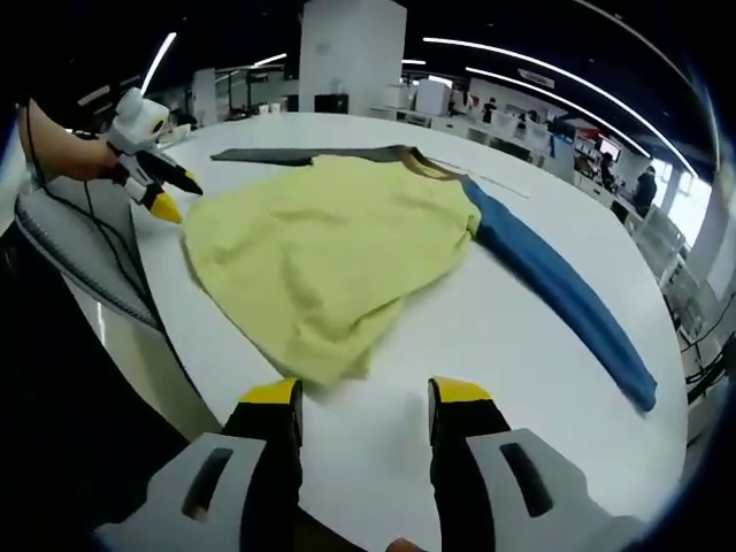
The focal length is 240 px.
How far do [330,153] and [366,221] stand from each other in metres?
0.281

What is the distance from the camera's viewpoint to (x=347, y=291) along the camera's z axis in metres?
0.172

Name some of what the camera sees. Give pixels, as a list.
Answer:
- grey mesh chair (82, 254)

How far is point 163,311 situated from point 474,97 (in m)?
7.147

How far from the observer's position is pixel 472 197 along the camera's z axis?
1.083ft

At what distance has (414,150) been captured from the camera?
0.432m

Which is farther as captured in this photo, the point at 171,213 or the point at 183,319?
the point at 171,213

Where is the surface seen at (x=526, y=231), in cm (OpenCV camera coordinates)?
(22.1, -6.0, 27.7)

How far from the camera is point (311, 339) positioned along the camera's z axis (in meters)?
0.138

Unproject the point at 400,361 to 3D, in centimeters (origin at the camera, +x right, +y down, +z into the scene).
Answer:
(2.2, 5.2, 13.9)

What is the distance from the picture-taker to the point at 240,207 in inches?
10.33

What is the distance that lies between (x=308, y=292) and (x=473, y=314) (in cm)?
12.4

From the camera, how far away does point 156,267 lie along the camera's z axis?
18.0cm

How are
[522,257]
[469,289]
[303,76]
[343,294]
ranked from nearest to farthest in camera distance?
[343,294]
[469,289]
[522,257]
[303,76]

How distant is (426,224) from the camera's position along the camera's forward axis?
0.824ft

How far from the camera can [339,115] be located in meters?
1.133

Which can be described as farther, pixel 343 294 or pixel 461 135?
pixel 461 135

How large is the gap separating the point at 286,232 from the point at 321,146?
402 mm
